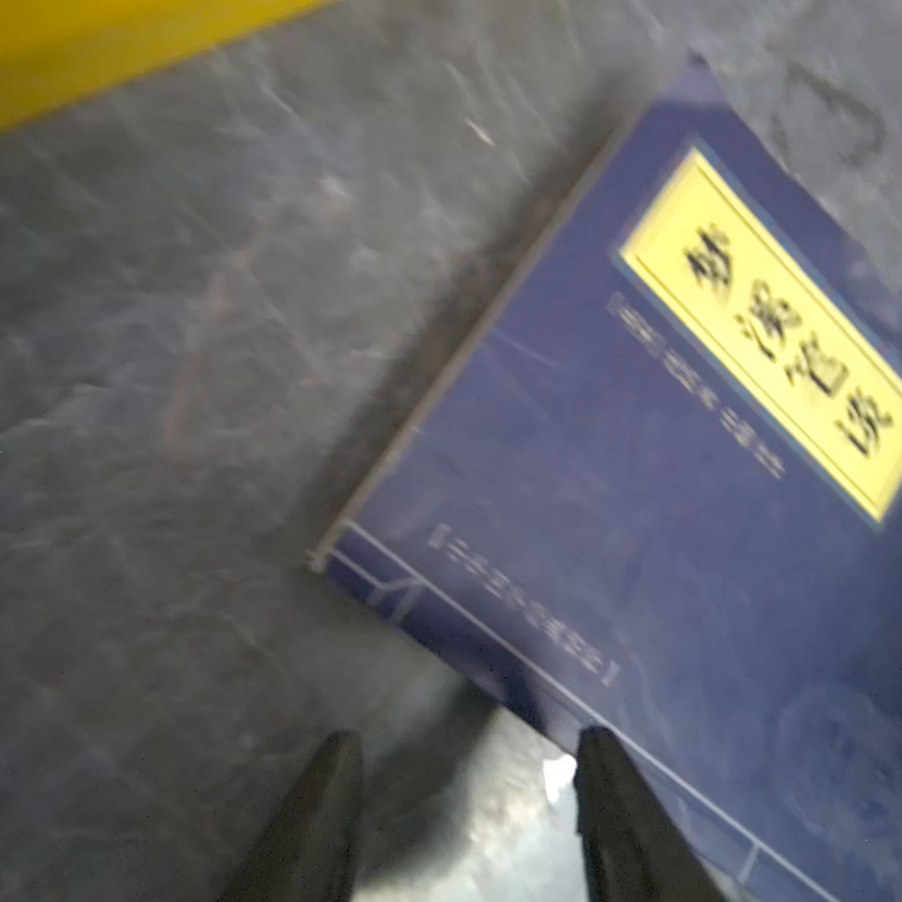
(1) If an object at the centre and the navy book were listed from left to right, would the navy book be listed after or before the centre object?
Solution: After
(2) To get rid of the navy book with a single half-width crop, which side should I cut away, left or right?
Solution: Right
